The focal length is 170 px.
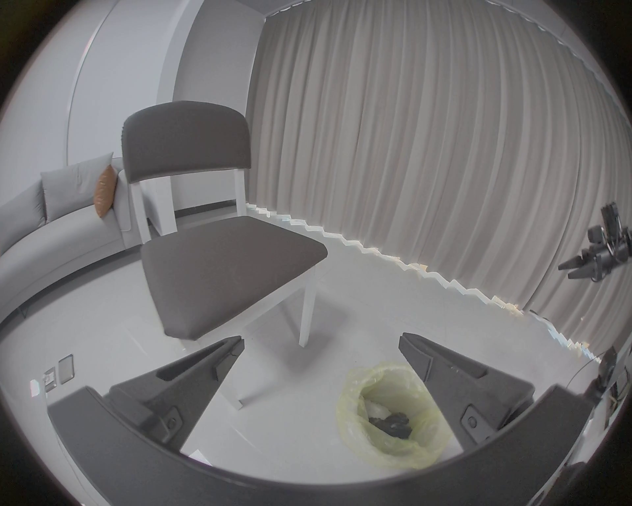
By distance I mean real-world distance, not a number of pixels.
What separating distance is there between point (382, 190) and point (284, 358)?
4.254 ft

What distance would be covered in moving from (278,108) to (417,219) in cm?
177.1

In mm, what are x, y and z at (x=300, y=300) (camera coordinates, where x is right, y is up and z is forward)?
(-79, -242, 857)

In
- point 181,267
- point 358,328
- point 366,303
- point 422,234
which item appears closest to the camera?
point 181,267

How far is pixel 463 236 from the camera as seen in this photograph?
40.27 inches

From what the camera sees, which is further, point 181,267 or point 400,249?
point 400,249

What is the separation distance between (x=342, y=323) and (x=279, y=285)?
1.855ft

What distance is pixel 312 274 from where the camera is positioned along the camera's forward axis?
1.474ft

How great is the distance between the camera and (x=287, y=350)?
0.602 metres

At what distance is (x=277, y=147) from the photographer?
5.418 ft

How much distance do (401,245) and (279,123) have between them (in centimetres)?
173.5

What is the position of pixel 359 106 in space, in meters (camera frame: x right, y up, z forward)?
(0.371, 1.244, 1.140)

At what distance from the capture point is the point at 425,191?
1094mm

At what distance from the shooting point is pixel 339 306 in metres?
0.857

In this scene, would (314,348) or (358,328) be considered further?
(358,328)

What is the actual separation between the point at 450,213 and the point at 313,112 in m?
1.490

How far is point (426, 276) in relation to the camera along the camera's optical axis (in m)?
1.250

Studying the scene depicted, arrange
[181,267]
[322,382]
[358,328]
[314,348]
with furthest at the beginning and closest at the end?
[358,328] → [314,348] → [322,382] → [181,267]

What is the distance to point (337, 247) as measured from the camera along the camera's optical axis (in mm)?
1477

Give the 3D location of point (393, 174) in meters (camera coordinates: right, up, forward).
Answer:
(0.615, 0.629, 1.210)

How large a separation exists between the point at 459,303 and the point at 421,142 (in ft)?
3.916

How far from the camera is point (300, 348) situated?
0.622 m

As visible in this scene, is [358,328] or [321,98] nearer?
[358,328]
